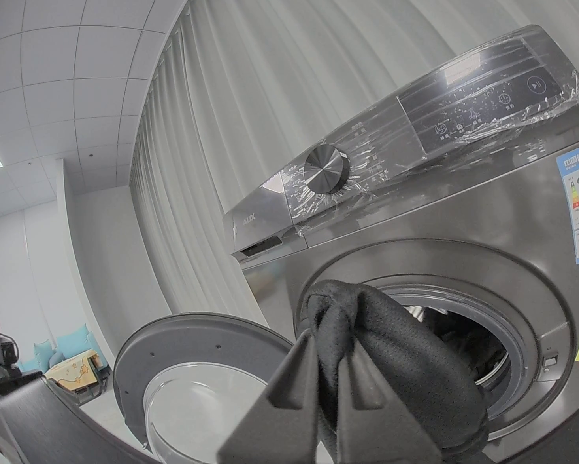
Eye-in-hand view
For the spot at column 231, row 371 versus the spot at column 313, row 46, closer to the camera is the spot at column 231, row 371.
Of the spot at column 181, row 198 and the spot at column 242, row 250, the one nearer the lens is the spot at column 242, row 250.
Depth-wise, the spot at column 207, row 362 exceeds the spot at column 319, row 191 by 0.090 metres.
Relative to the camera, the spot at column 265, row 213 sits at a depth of 0.343 metres.
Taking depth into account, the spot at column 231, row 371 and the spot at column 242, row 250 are 0.233 metres apart.
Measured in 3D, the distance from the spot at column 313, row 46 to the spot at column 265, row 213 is 0.775 metres.
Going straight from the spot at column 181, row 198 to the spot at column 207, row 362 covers 1.577 metres.
